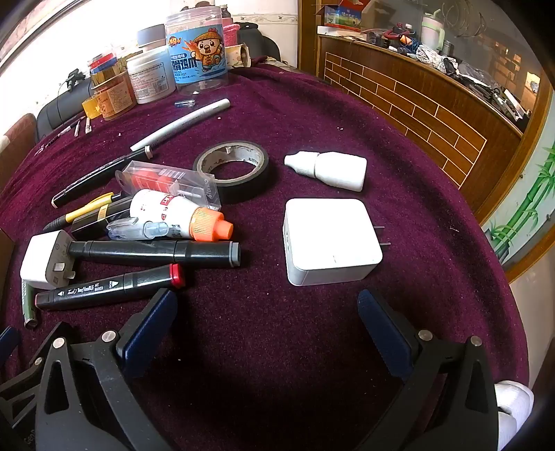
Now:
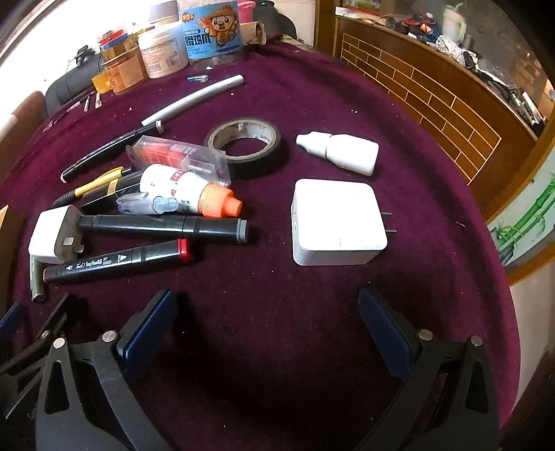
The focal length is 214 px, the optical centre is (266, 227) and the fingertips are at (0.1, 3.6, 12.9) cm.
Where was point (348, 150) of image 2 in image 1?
[336, 167]
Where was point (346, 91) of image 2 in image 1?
[331, 110]
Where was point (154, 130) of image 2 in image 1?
[143, 156]
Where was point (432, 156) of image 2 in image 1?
[420, 166]
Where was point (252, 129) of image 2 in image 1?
[240, 152]
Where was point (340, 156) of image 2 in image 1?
[329, 174]
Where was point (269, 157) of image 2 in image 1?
[257, 179]
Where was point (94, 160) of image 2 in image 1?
[85, 186]
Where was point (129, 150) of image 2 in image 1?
[118, 176]
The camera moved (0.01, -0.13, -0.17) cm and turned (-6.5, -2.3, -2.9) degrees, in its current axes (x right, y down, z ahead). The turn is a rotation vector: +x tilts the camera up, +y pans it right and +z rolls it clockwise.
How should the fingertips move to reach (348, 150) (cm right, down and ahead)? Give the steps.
Match in image 1: (336, 167)
Lens distortion: too large to triangulate
Depth ≈ 13.9 cm
Right of the camera ≈ 5.9 cm
Down from the camera ≈ -5.5 cm
Offset = (right, down, depth) - fingertips = (5.9, -5.5, 13.9) - (0.1, 3.6, 12.9) = (5.8, -9.1, 1.0) cm
Would closing now pinch that exact spot? no
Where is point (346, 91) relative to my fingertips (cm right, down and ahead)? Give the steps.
Match in image 1: (331, 110)
Lens distortion: too large to triangulate
Depth ≈ 20.4 cm
Right of the camera ≈ 9.5 cm
Down from the camera ≈ -16.1 cm
Offset = (right, down, depth) - fingertips = (9.5, -16.1, 20.4) - (0.1, 3.6, 12.9) = (9.4, -19.7, 7.5) cm
Would closing now pinch that exact spot? no
